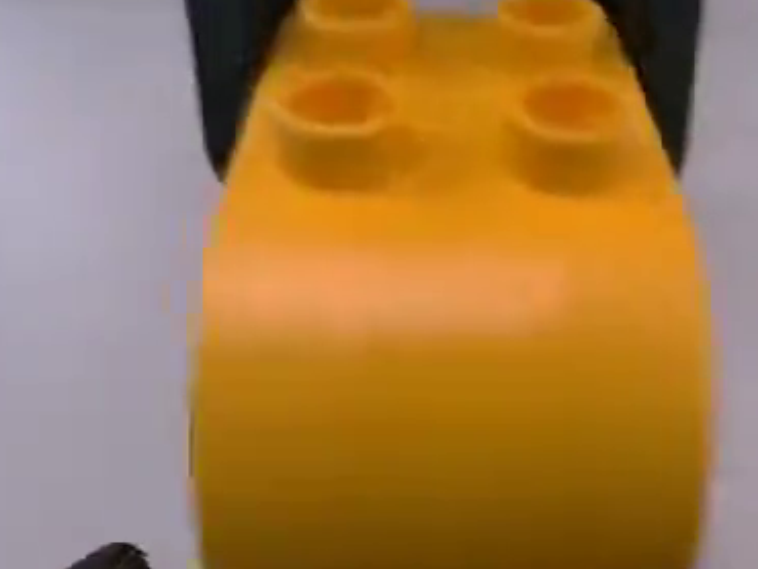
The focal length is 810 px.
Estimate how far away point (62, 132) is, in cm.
19.5
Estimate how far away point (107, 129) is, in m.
0.20
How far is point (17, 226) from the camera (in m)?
0.17
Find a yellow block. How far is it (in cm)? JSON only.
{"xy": [453, 387], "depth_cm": 5.0}
